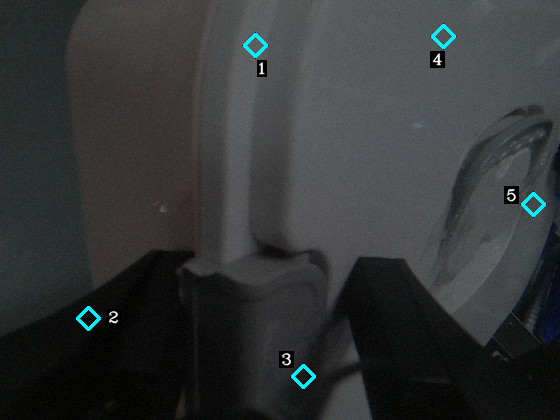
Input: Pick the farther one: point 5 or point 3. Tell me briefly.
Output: That's point 5.
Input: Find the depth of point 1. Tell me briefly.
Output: Its depth is about 0.079 m.
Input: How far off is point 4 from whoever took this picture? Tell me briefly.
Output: It's roughly 0.112 m from the lens.
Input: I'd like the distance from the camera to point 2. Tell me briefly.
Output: Around 0.079 m.
